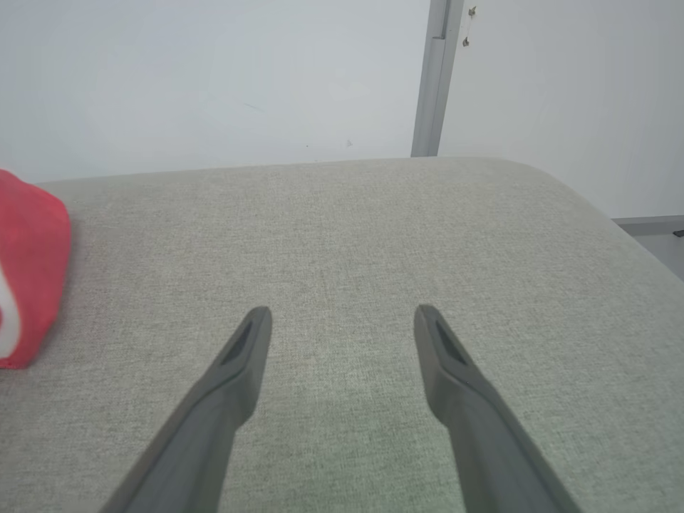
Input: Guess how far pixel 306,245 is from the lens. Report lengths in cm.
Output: 26.0
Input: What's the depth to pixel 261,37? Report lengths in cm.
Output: 44.6
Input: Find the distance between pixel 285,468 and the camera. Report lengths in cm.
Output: 15.2
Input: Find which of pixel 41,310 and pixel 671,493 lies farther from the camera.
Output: pixel 41,310
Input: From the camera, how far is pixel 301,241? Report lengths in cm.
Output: 26.4
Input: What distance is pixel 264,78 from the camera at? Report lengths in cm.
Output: 47.5
